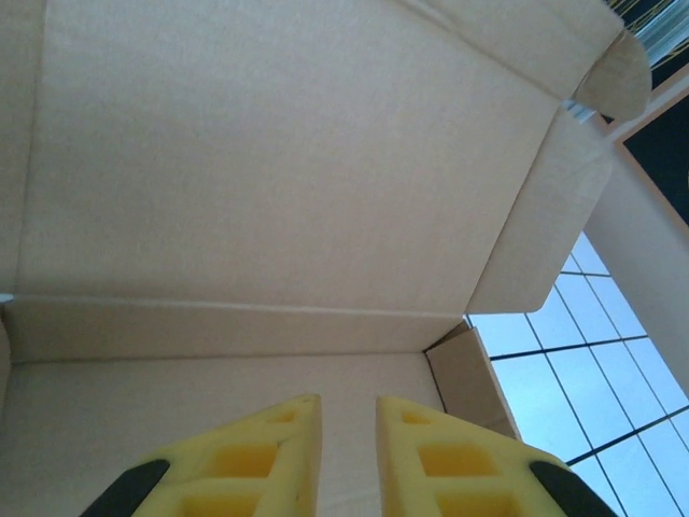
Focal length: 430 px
<question>Report the depth value at the surface at 163,167. Measure in inches.</question>
<answer>Somewhere near 6.6in.</answer>
<question>I want to know how far the surface at 24,36 is from the camera. Measure in inches.</question>
<answer>It's 5.1in away.</answer>
<question>Which is the far one, the surface at 562,288 or the surface at 632,250?</question>
<answer>My answer is the surface at 632,250.</answer>
<question>The surface at 548,388: less than 10in from camera? Answer yes or no.</question>
<answer>No</answer>
<question>Is the surface at 385,320 farther from the camera than the surface at 23,448, or is it the other way around?</question>
<answer>That would be the surface at 385,320.</answer>
<question>Straight-line distance, the surface at 23,448 to the surface at 385,320? Measure in inches.</question>
<answer>~7.8in</answer>
